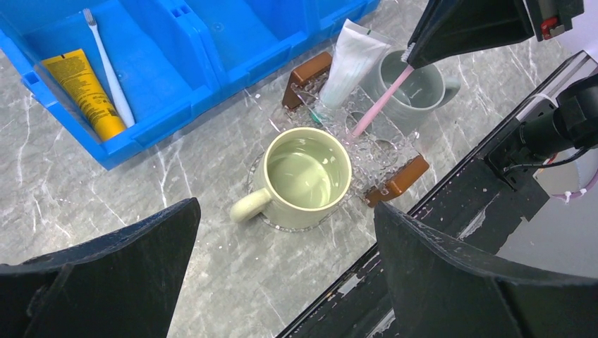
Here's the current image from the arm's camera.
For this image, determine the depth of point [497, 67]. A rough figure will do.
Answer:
55 cm
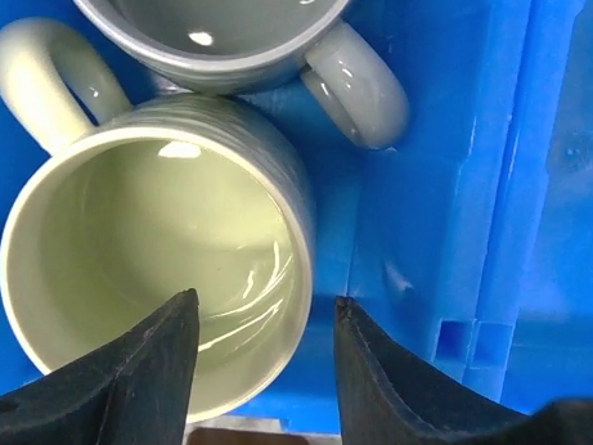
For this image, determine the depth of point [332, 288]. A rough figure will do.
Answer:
25 cm
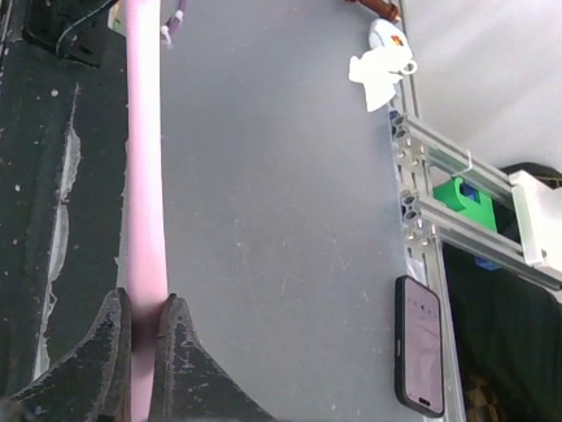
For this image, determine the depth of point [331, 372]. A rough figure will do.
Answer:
55 cm
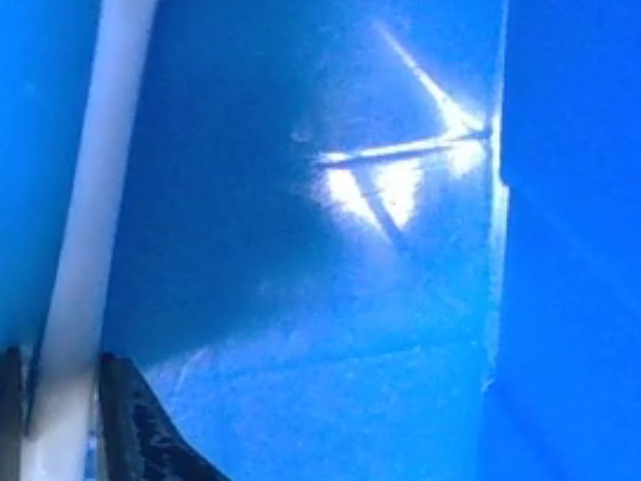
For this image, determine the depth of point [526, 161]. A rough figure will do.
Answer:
14 cm
